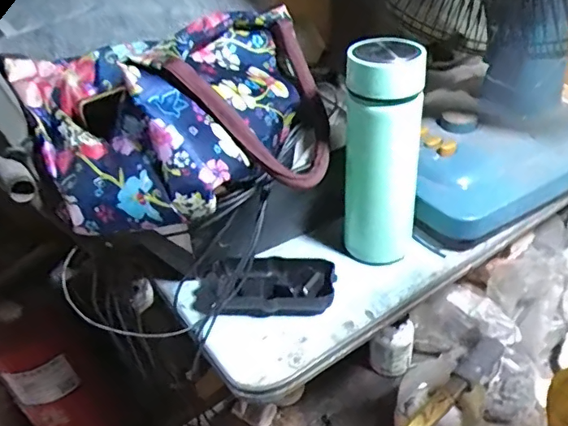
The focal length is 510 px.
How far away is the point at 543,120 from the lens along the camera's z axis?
56.9cm

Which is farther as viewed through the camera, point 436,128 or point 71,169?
point 436,128

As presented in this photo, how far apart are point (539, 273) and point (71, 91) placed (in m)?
0.52

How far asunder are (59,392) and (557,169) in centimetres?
74.7

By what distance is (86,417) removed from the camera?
33.03 inches

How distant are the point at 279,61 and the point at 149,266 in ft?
0.74

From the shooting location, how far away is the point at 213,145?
0.37 m

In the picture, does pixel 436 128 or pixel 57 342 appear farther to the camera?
pixel 57 342

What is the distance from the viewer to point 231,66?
1.458 feet

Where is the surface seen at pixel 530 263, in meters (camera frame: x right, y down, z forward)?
(0.293, 0.060, 0.592)

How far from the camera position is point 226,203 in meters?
0.41

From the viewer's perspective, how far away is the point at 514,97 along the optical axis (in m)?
0.58

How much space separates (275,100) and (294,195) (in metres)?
0.09

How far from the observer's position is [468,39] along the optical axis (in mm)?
783

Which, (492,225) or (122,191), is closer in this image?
(122,191)

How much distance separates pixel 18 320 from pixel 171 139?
490 mm

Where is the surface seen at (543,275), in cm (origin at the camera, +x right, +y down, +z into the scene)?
(30.5, 7.4, 58.3)

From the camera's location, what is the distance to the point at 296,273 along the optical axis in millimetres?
464

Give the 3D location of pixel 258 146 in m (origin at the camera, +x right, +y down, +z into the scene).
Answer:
(-0.019, -0.051, 0.399)

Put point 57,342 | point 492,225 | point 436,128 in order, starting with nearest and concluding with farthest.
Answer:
point 492,225, point 436,128, point 57,342

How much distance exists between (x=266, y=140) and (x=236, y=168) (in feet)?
0.17

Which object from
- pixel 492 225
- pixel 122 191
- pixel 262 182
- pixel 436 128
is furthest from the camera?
pixel 436 128

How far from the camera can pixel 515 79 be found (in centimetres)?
57.2
